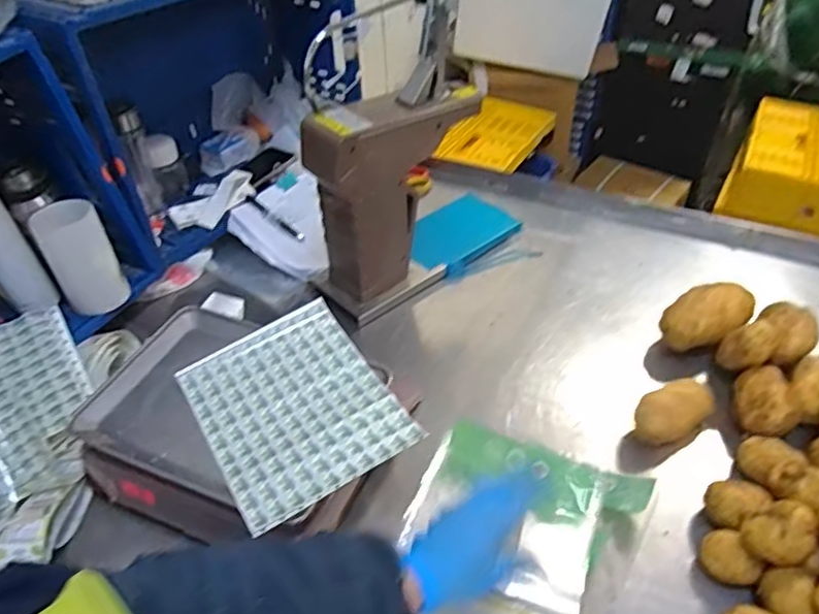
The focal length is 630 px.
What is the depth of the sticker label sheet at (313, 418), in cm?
74.3
